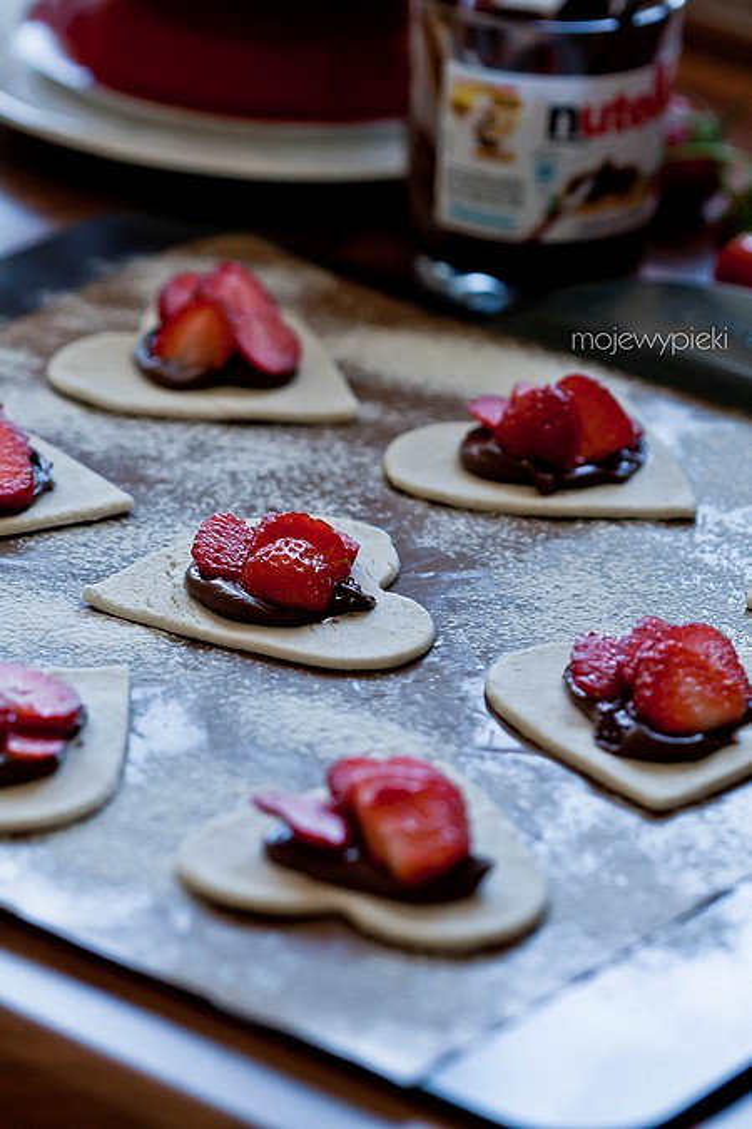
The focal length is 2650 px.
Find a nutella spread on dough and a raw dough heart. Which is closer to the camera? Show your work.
Nutella spread on dough: at (266, 609), depth: about 62.7 cm
Raw dough heart: at (398, 924), depth: about 53.1 cm
Comparison: 53.1 < 62.7
Answer: raw dough heart
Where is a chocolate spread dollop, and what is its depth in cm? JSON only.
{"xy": [370, 872], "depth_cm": 53.7}
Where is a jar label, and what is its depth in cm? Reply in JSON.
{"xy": [548, 153], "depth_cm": 77.4}
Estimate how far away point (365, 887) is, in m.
0.54
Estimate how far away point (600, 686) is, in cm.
60.2
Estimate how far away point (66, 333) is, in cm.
77.4
